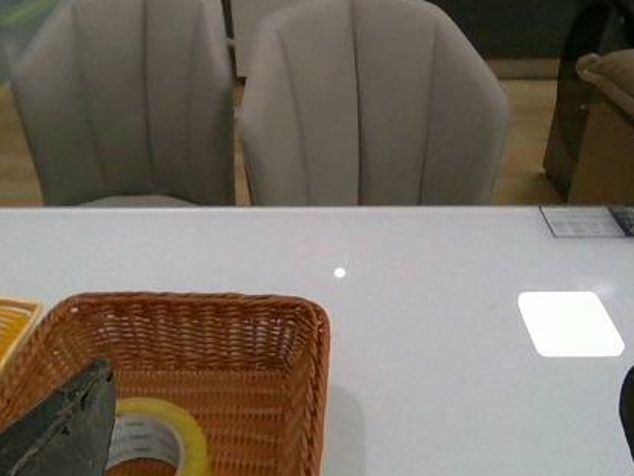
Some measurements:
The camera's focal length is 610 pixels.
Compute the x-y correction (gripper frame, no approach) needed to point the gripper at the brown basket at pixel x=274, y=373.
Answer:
48mm left, 297mm down
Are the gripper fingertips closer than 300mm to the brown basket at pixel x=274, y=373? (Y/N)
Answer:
N
